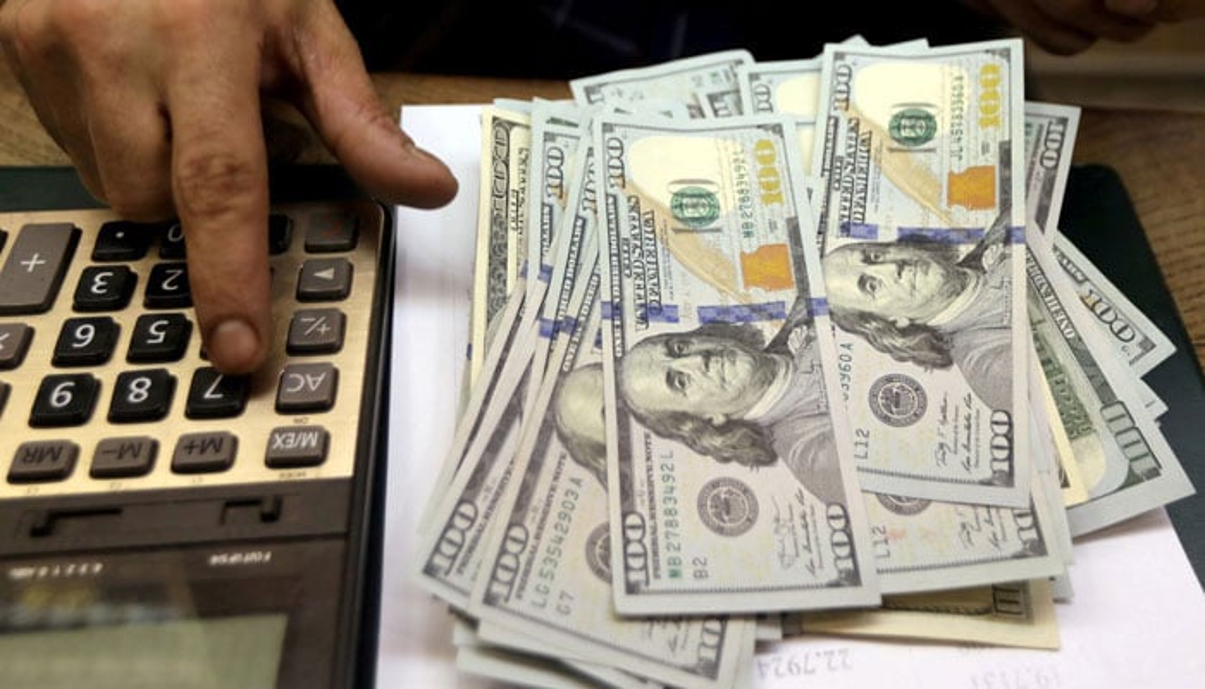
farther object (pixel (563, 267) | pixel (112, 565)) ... Pixel (563, 267)
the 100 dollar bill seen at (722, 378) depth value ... 471 mm
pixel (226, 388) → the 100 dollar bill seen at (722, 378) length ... 139 mm
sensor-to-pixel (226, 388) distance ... 449 mm
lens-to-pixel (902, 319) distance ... 488 mm
